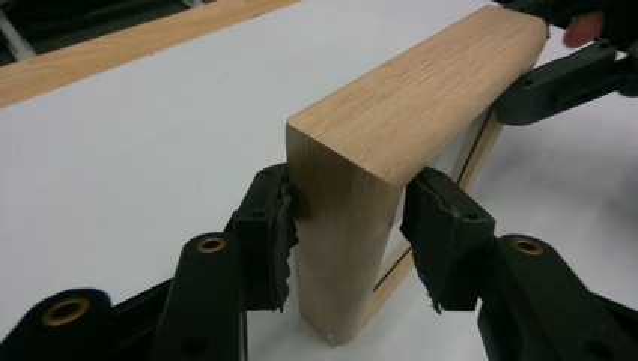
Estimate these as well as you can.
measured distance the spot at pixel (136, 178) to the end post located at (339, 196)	184 mm
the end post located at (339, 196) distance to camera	83 mm
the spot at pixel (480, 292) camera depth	74 mm
